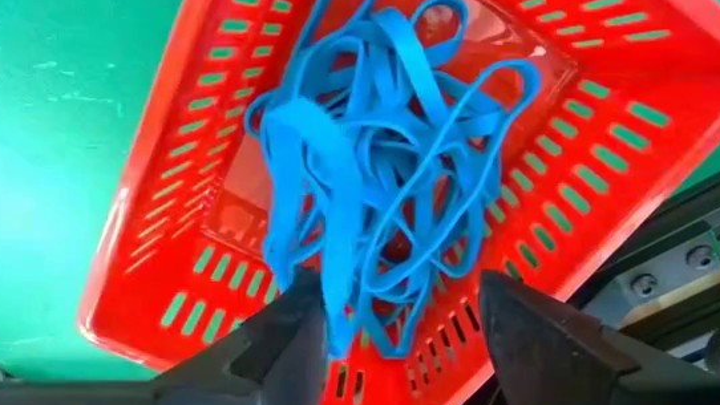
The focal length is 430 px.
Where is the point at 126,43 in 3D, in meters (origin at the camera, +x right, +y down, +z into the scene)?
(-0.077, -0.053, 0.145)

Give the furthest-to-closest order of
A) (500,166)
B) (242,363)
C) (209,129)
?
(500,166) → (209,129) → (242,363)

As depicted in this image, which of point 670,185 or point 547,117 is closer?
point 670,185

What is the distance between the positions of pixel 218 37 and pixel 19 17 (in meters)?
0.093

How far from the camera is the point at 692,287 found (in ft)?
0.555

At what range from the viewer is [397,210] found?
0.137m

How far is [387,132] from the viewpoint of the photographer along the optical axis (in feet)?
0.445

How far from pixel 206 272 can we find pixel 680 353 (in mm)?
189

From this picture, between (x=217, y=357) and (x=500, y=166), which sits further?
(x=500, y=166)

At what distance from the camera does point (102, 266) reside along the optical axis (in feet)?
0.377

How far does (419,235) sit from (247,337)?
0.274ft

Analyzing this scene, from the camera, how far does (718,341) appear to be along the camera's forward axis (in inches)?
6.44

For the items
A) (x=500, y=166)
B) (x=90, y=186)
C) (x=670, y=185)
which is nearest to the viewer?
(x=670, y=185)

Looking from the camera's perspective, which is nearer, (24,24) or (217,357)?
(217,357)

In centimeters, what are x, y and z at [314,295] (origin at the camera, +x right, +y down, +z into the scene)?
(-1.0, 2.1, 9.5)

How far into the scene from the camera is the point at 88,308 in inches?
4.76

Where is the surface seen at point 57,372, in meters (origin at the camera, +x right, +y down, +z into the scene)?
(-0.154, 0.086, 0.218)

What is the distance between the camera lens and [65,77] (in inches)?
5.94

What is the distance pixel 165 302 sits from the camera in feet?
0.475

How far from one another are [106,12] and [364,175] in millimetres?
98

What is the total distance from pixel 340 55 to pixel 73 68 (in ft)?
0.302

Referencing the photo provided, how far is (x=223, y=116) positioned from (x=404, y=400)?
4.57 inches

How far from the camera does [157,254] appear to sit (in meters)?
0.140
